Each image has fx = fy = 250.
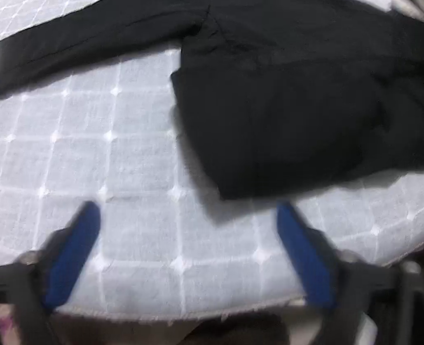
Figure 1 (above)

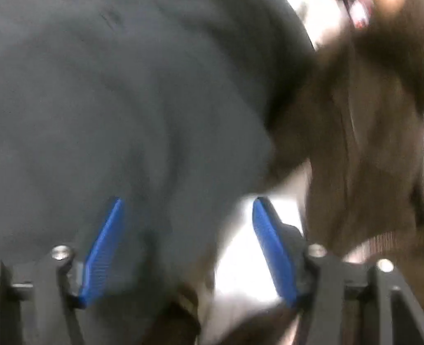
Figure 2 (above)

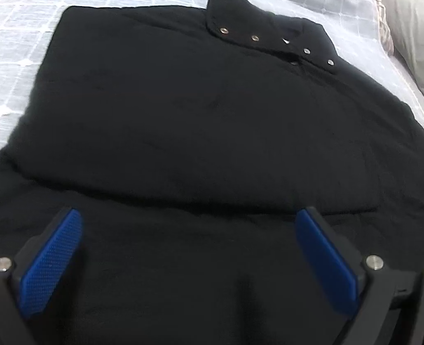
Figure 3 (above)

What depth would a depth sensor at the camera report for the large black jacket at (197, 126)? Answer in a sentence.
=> Its depth is about 17.5 cm.
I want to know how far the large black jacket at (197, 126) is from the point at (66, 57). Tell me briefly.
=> Somewhere around 12.6 cm.
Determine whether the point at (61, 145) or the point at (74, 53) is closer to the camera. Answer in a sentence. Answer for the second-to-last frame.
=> The nearer one is the point at (61, 145).
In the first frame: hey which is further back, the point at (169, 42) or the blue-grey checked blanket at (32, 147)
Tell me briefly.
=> the point at (169, 42)
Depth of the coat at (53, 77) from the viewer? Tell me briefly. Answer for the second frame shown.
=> Maybe 15.9 cm.
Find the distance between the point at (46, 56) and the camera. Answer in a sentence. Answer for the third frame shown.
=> It's roughly 16.0 cm from the lens.
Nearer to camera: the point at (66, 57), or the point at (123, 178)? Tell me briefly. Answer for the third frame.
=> Should be the point at (123, 178).
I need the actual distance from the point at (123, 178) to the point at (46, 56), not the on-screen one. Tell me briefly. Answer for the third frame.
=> Around 13.4 cm, point to point.
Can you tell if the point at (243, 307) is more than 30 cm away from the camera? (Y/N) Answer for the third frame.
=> N
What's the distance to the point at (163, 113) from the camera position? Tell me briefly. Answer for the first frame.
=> Looks like 24.6 cm.
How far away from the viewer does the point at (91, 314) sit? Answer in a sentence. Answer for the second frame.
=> The point at (91, 314) sits about 12.6 cm away.
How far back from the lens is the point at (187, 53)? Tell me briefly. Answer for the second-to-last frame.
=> Somewhere near 20.4 cm.
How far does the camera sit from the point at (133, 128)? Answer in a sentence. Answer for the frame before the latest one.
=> It's about 16.8 cm away.
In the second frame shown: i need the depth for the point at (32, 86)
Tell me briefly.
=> 15.1 cm from the camera.
